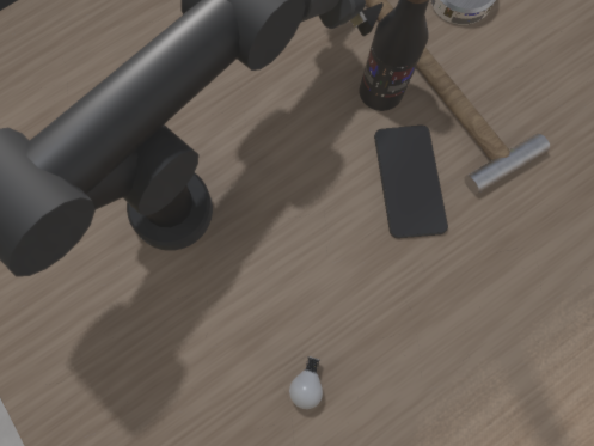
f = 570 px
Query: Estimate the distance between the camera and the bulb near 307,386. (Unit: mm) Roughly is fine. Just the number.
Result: 661
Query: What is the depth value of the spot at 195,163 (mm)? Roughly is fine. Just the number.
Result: 568
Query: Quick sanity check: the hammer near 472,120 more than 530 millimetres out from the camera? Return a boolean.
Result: True
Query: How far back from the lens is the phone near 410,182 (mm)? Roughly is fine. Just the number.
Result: 761
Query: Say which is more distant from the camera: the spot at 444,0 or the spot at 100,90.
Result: spot at 444,0
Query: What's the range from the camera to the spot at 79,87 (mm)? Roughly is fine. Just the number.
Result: 790
